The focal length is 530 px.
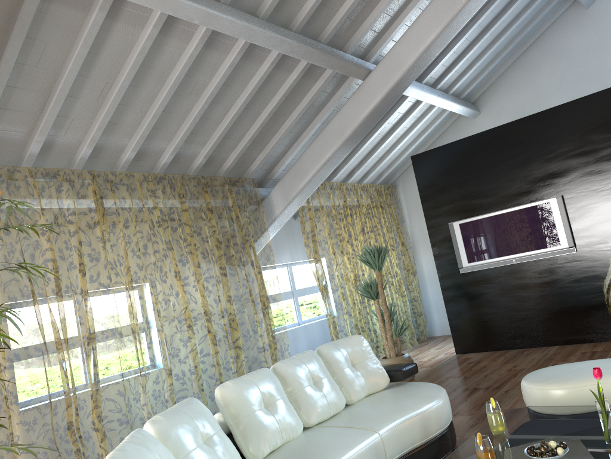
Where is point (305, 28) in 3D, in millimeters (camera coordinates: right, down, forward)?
(-3, -1819, 4808)

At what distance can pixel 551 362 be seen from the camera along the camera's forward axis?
17.2ft

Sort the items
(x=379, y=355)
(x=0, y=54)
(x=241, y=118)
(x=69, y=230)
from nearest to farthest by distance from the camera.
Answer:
(x=0, y=54)
(x=241, y=118)
(x=69, y=230)
(x=379, y=355)

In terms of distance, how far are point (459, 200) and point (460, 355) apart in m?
1.92

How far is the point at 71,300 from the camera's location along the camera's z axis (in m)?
9.12

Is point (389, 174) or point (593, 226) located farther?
point (389, 174)

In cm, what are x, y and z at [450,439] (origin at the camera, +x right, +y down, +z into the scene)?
(92, 133, 335)

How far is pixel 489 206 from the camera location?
6348 millimetres

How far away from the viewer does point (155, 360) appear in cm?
897

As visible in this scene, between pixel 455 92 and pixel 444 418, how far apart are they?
5472 millimetres

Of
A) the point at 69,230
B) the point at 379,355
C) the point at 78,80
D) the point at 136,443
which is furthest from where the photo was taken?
the point at 379,355

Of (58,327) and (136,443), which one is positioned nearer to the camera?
(136,443)

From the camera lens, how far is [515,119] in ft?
25.4

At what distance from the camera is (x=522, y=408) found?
2.98 m

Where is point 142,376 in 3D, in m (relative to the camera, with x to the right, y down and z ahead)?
(-2.73, 2.45, 8.86)

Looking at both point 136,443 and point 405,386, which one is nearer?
point 136,443

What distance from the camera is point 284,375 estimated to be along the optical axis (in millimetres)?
3212

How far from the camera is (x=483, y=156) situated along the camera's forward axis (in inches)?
251

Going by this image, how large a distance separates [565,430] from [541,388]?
747 mm

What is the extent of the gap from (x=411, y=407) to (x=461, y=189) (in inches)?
154

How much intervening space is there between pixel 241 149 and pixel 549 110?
3448 millimetres

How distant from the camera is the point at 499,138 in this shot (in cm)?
624

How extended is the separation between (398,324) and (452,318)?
8121mm
